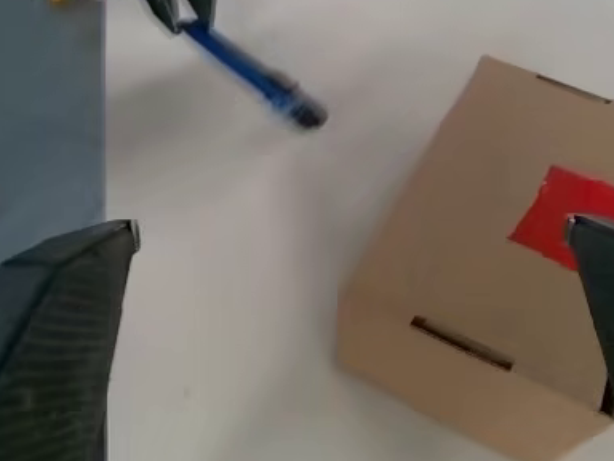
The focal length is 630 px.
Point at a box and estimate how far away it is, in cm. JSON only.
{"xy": [512, 261], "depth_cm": 22.7}
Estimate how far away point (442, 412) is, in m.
0.24
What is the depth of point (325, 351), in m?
0.26
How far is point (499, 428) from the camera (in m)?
0.23
